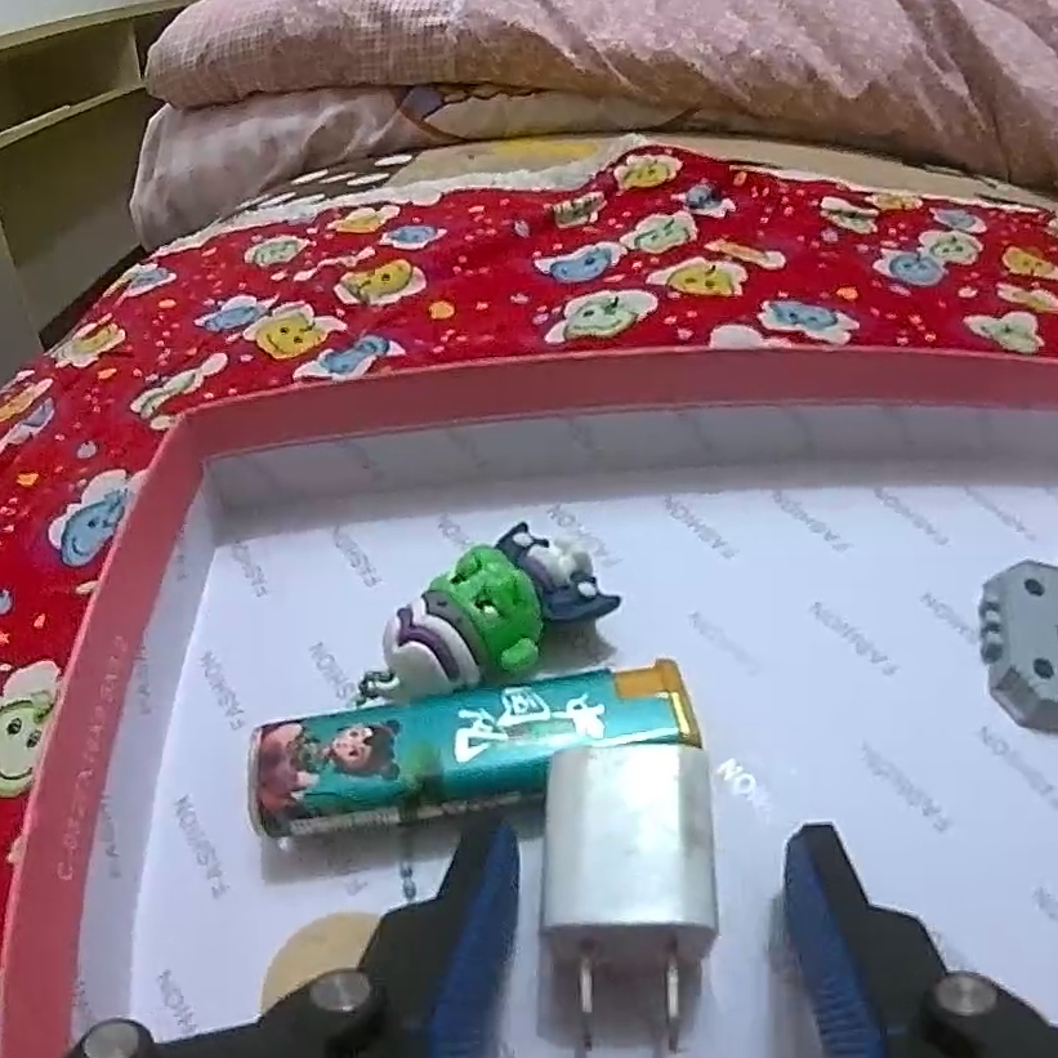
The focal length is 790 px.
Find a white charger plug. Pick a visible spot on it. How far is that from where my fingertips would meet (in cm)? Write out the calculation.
Where the fingertips would meet: pixel (645, 845), depth ≈ 13.1 cm
White charger plug: pixel (630, 901), depth ≈ 10.3 cm
Forward = object depth − fingertip depth = 10.3 − 13.1 = -2.8 cm
Right of the fingertips ≈ -0.2 cm
Down from the fingertips ≈ 0.1 cm
Total distance = √(forward² + right² + down²) = √((-2.8)² + (-0.2)² + 0.1²) = 2.8 cm
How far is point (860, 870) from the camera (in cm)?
13.1
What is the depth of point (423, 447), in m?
0.176
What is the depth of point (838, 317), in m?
0.263
